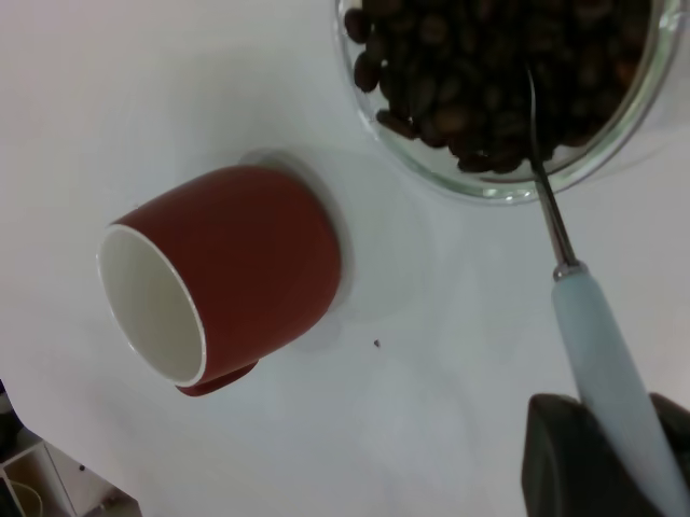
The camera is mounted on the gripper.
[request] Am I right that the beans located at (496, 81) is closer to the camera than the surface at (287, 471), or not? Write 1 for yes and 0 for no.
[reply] 1
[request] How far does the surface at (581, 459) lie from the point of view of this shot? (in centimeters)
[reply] 9.8
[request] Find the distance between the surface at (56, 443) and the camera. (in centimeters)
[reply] 79.9
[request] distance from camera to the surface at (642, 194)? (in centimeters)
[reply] 22.1
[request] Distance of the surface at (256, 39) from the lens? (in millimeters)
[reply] 315
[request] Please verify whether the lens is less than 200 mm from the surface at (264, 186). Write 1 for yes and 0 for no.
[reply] 0
